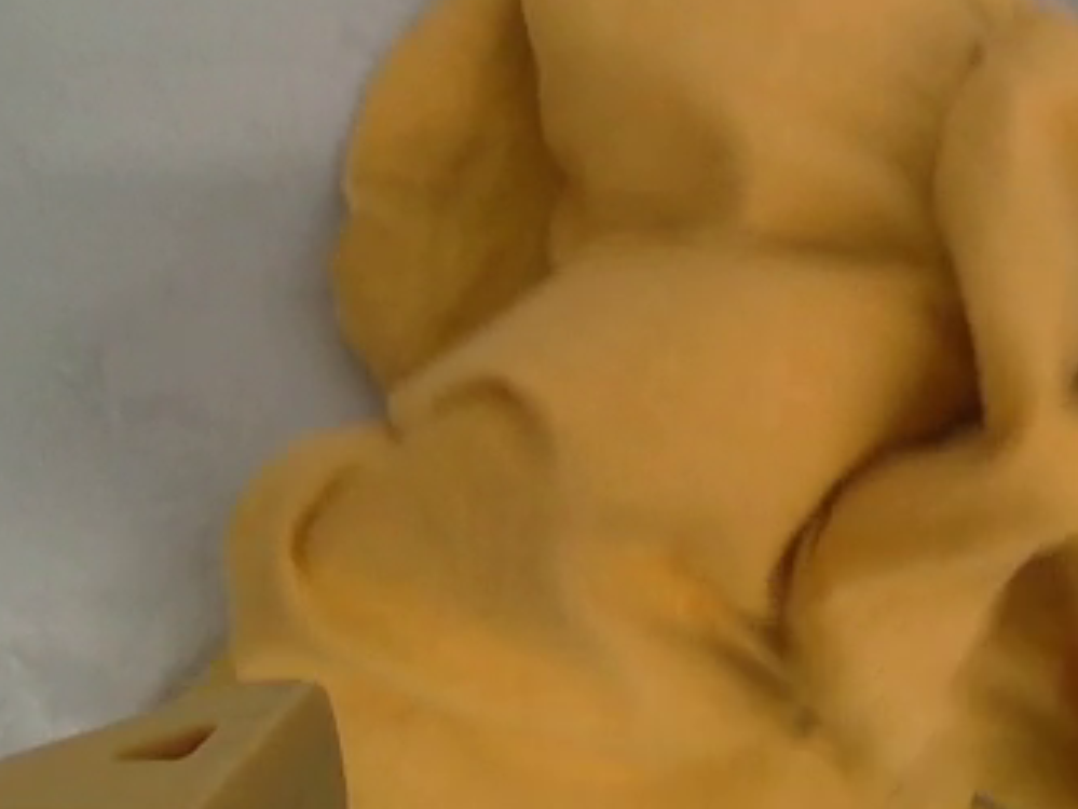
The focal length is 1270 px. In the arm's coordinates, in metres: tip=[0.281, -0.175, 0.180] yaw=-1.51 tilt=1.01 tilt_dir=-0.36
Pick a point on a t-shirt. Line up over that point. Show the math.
T-shirt: at (729, 338)
Spot straight below the gripper: (207, 785)
Error right in the image ≈ 0.047 m
Error up in the image ≈ 0.064 m
Image right, in the arm's axes = (cos(yaw), sin(yaw)) = (cos(-1.51), sin(-1.51)) = (0.061, -0.998)
Image up, in the arm's axes = (-sin(yaw), cos(yaw)) = (0.998, 0.061)
Move = error right × image right + error up × image up = 0.047 × (0.061, -0.998) + 0.064 × (0.998, 0.061) = (0.067, -0.043) m
New position = tip + move = (0.281, -0.175) + (0.067, -0.043) = (0.348, -0.218) m
Distance to move = √(0.067² + (-0.043)²) = 0.080 m
Already lined up (within 0.02 m)? 0.080 ≥ 0.02, so no
